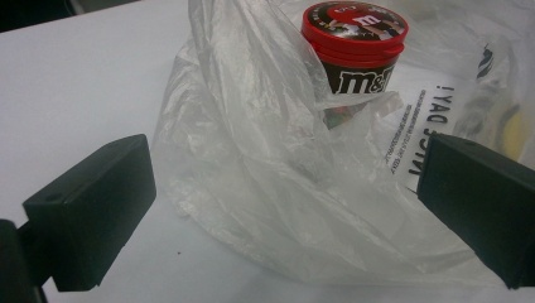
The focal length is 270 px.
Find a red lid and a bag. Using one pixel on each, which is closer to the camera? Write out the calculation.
Red lid: at (353, 30), depth ≈ 15.5 cm
Bag: at (287, 186), depth ≈ 9.6 cm
Depths: 9.6 < 15.5
Closer to the camera: bag
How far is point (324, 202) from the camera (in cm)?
8.7
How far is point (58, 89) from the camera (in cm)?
23.7
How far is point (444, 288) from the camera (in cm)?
13.2
